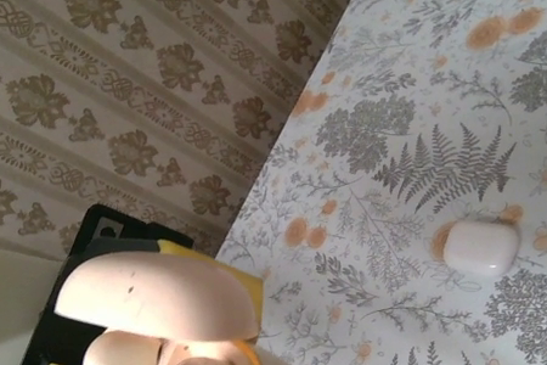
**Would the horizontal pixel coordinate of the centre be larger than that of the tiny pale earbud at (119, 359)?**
Yes

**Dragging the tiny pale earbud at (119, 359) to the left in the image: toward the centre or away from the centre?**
Away from the centre

